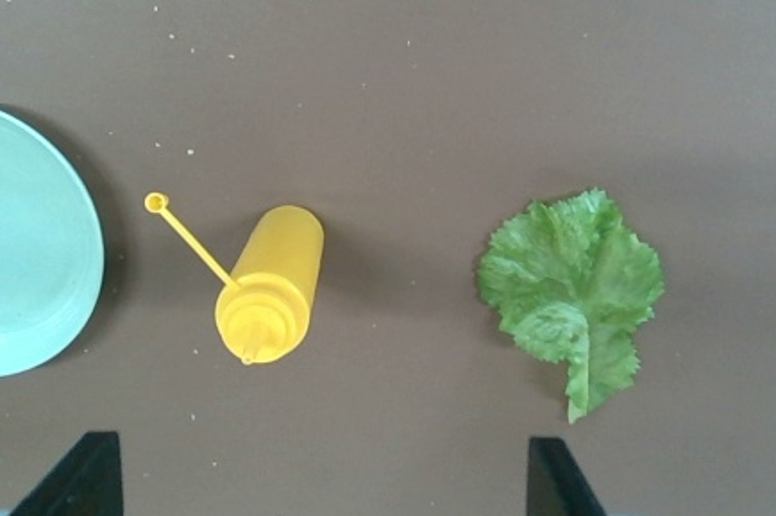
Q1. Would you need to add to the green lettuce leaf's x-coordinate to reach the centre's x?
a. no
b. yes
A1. a.

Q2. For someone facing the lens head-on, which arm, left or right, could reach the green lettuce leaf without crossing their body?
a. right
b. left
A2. b.

